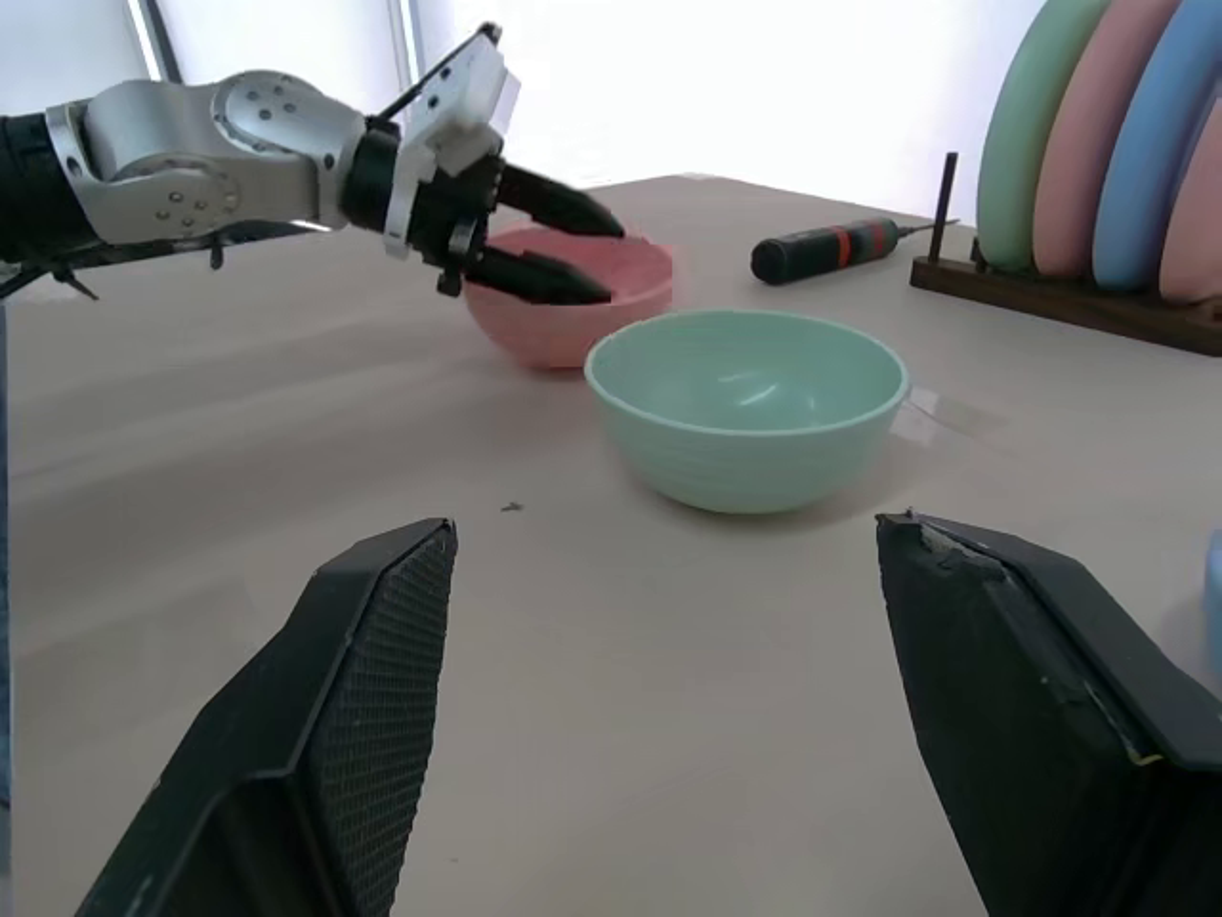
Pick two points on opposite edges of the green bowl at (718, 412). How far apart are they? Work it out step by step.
Actual span ≈ 10.7 cm
Opposite edges: (604, 412), (894, 412)
Span in pixels = 894 − 604 = 290 px
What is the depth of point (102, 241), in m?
0.347
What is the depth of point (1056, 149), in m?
0.446
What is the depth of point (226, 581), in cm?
28.8
